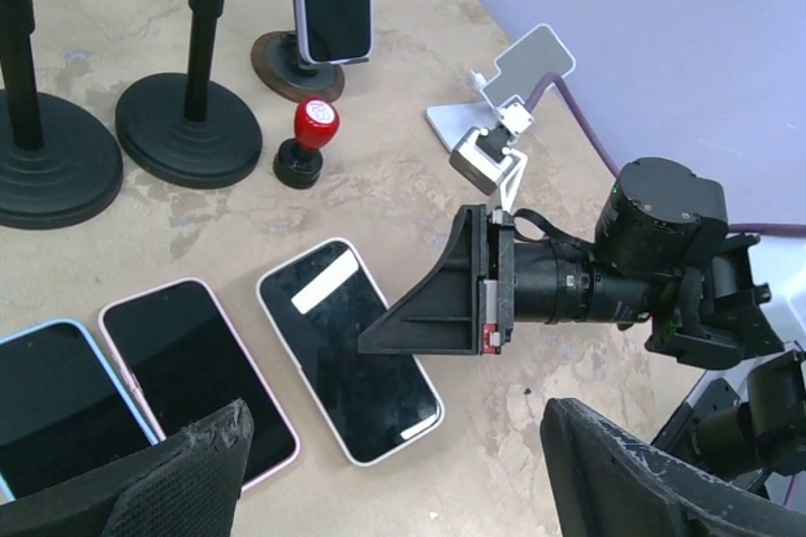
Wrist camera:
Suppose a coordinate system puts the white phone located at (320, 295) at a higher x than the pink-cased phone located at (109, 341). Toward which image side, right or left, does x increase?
right
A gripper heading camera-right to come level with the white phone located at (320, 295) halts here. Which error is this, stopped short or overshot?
overshot
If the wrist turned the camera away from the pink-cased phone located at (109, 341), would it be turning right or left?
right
